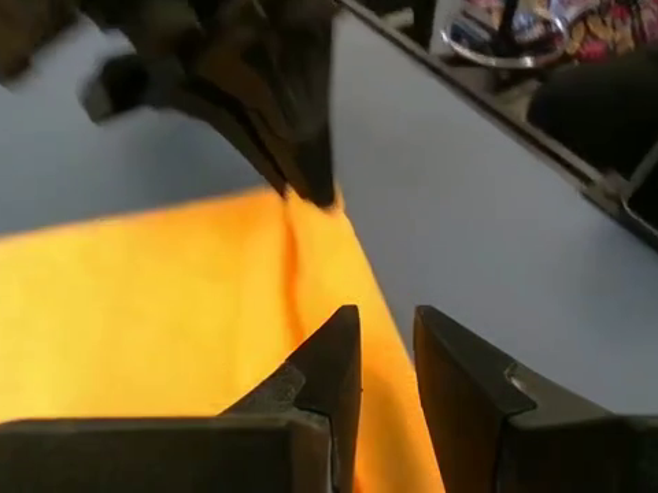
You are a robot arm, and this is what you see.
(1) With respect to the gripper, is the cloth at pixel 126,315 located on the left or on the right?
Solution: left
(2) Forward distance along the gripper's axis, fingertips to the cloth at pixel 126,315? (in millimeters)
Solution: 58
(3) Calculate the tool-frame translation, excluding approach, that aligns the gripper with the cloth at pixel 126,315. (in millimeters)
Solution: 97 left and 29 down
